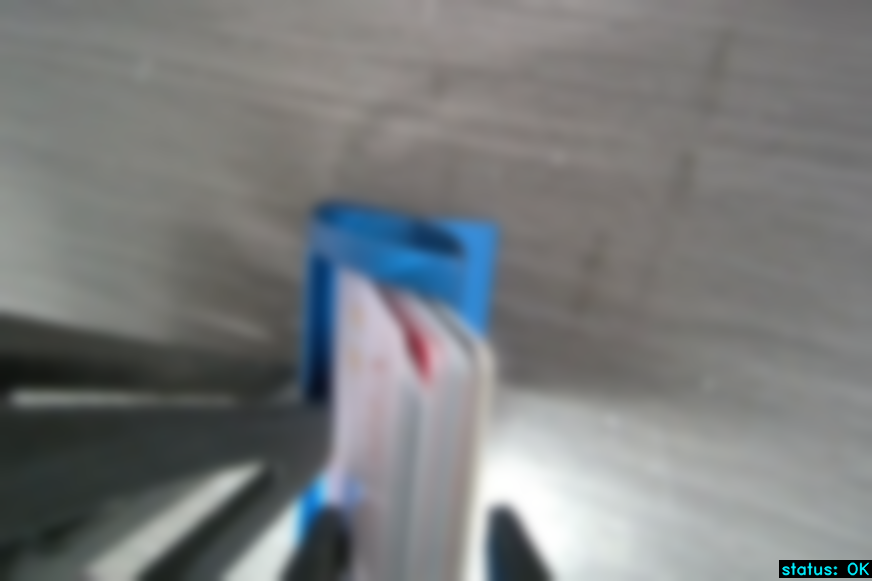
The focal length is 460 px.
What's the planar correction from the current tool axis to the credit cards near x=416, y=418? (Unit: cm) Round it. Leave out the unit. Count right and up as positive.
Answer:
(0, 3)
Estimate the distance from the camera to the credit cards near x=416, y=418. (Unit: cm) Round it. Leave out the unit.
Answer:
7
